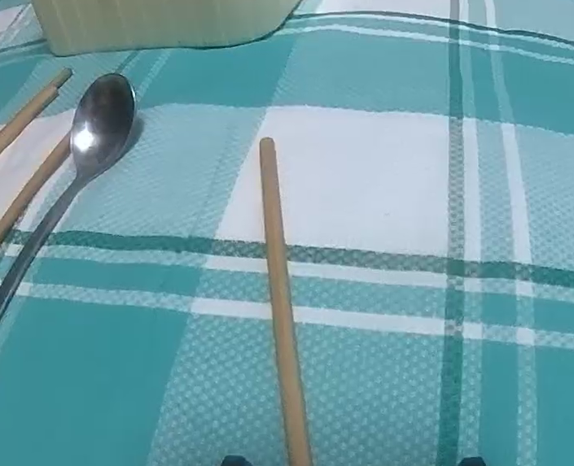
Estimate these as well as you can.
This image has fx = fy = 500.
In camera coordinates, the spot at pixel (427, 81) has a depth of 217 mm.
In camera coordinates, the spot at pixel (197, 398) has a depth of 132 mm.
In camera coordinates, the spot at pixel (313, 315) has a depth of 145 mm.
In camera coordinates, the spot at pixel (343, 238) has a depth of 163 mm.
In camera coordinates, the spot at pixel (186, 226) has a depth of 174 mm.
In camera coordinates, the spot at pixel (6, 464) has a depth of 123 mm.
